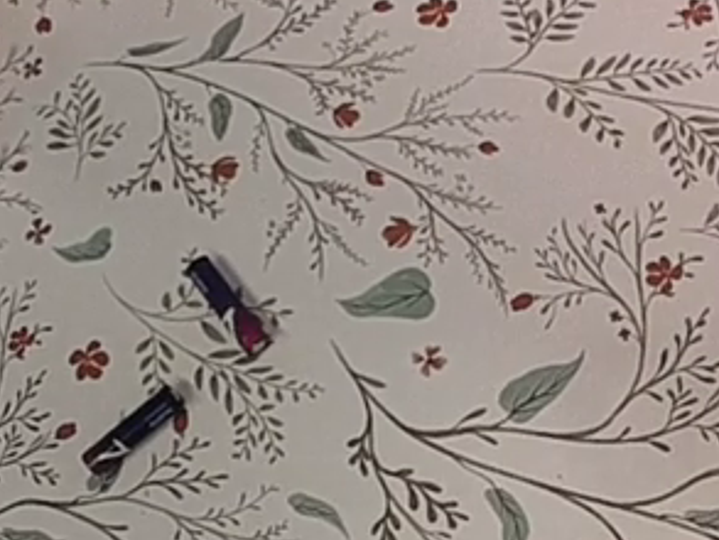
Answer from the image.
> Give an estimate of the distance between the surface at 320,45 and the surface at 160,536. (in centimeters) Round it. Write numbers in words.
Twenty-one centimetres.
> Of the two, the surface at 320,45 and the surface at 376,359, which is closest to the camera?
The surface at 376,359.
> dist the surface at 307,136 to the surface at 241,15? (in centimeters) Round it. Write numbers in words.
Seven centimetres.
